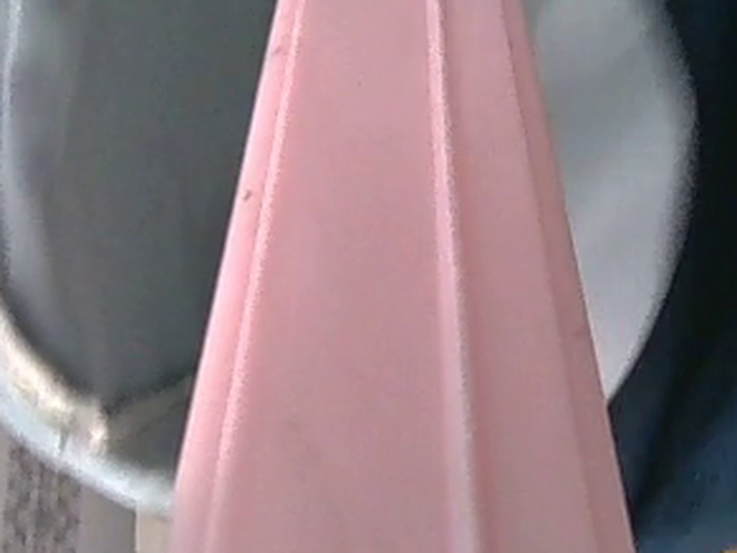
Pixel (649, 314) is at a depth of 19.8 cm.
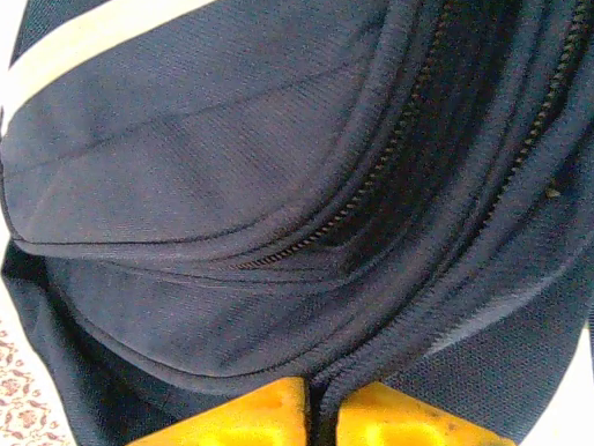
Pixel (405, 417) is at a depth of 7.1 cm.
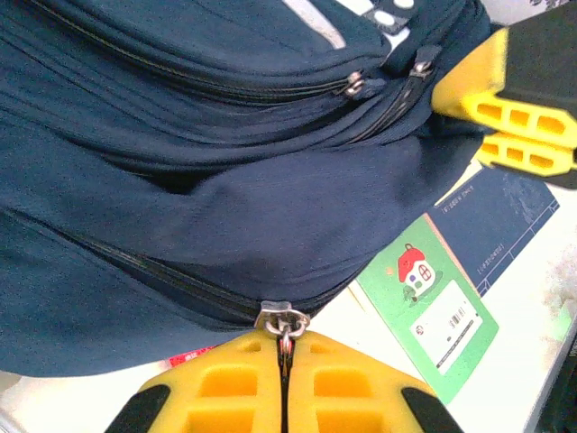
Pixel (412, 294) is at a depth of 26.8 cm.
